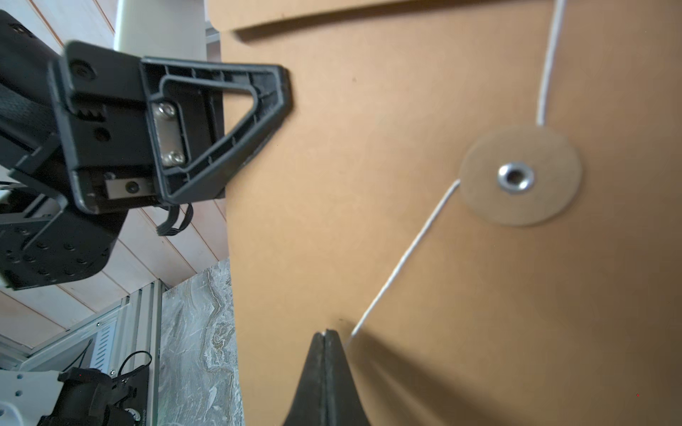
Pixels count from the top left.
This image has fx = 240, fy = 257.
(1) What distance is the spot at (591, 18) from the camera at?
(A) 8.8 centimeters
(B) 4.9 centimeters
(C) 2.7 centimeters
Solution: B
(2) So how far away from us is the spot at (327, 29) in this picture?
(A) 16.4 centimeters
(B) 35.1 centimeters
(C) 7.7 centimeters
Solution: C
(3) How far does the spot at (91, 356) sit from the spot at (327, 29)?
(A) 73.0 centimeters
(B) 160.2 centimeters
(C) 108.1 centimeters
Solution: A
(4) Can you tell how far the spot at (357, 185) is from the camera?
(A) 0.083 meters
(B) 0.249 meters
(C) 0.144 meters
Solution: A
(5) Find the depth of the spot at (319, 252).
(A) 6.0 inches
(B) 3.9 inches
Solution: B
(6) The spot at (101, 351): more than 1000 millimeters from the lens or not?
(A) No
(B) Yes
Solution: A
